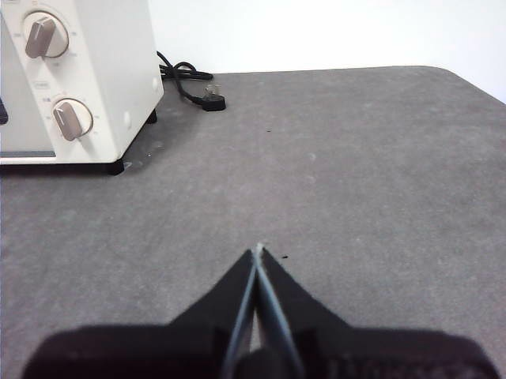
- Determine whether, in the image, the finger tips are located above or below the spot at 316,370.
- Above.
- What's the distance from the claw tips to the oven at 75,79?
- 27.9 centimetres.
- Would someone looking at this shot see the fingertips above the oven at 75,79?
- No.
